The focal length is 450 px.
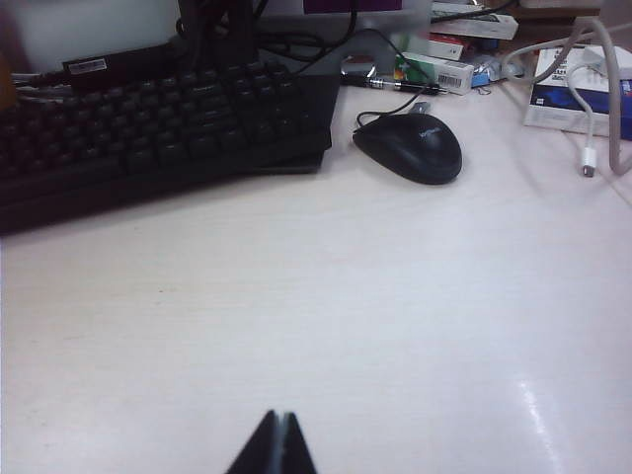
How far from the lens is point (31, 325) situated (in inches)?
10.70

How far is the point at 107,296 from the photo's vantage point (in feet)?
0.94

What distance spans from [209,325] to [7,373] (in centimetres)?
11.0

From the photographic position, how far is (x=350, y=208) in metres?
0.35

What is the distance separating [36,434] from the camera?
8.56 inches

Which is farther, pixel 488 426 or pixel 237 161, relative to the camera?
pixel 237 161

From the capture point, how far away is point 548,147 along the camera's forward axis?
40.4 centimetres

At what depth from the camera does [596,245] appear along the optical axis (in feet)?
0.99

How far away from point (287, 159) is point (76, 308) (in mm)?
195

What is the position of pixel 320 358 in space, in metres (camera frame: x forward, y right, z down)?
(0.244, -0.002, 0.066)

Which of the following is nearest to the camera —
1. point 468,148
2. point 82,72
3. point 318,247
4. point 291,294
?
point 291,294

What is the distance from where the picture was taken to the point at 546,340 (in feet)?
0.81

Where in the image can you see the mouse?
(409, 147)

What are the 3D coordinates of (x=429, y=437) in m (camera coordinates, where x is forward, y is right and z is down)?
(0.208, 0.048, 0.092)

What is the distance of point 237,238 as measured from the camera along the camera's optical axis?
326mm

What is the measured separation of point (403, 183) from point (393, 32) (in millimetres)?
246

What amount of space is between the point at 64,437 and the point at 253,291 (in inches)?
4.80

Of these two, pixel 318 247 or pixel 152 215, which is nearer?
pixel 318 247
